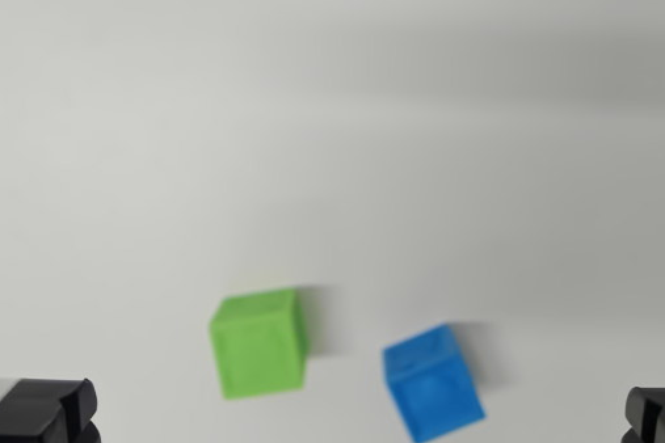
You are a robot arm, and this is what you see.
In the wrist camera image, does the green cube located at 261,341 need to be moved right or left to be at the blue cube located at 432,382?
Answer: right
I need to know whether the blue cube located at 432,382 is too wide for fingers that open to 2.9 centimetres. Is it? (Y/N)
Answer: Y
